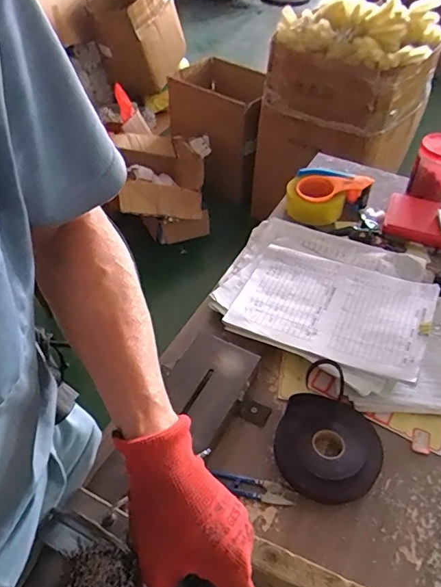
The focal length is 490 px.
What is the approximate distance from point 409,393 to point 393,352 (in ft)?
0.20

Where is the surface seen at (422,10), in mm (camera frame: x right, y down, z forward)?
(726, -1017, 1771)

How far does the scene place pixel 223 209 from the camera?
202.5 centimetres

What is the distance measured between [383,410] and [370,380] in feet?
0.15

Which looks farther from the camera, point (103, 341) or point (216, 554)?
point (103, 341)

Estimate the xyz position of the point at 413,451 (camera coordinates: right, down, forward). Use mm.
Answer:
(258, 212, 641)

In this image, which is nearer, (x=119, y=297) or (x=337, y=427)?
(x=119, y=297)

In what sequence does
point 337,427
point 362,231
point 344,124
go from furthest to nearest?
point 344,124 > point 362,231 > point 337,427

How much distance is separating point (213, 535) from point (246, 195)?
1841 mm

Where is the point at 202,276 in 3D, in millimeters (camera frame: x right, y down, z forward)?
(-80, -77, 2177)

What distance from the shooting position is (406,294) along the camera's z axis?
785 millimetres

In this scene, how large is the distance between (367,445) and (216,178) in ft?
5.09

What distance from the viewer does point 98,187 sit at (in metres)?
0.36

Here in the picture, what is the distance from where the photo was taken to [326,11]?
1903 millimetres

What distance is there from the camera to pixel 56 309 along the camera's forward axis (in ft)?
1.29

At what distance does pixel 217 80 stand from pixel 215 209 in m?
0.68

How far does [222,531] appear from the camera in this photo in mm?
314

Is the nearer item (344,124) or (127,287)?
(127,287)

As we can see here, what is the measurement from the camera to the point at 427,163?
1.01m

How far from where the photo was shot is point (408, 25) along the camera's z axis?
1.82 metres

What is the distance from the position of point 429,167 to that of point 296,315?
49.2 centimetres

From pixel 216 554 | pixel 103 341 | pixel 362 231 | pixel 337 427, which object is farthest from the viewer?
pixel 362 231

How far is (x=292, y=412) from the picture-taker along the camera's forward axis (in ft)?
2.16
